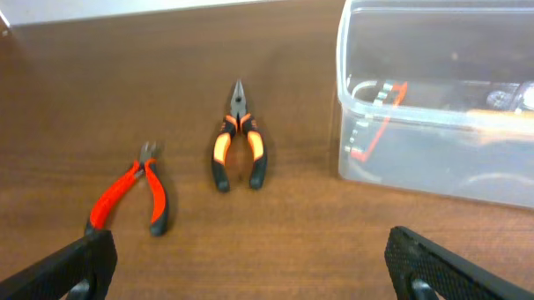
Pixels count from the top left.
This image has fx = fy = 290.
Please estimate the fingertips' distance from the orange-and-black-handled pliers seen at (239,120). 23.1 centimetres.
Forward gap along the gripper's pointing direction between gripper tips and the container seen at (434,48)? 25.9 centimetres.
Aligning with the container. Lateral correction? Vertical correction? 20.3 centimetres right, then 2.6 centimetres up.
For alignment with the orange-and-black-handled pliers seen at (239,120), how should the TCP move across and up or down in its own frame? 1.5 centimetres left, then 4.7 centimetres down.
